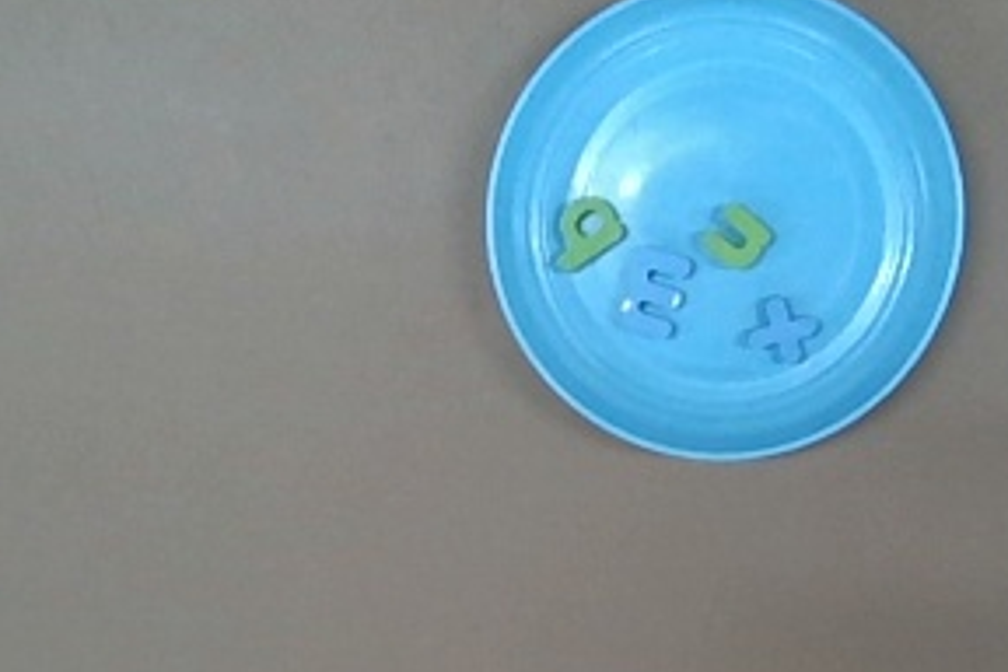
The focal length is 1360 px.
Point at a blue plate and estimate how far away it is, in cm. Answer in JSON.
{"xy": [684, 61], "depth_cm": 57.1}
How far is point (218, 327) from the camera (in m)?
0.612
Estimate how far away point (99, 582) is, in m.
0.637
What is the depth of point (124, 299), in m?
0.612
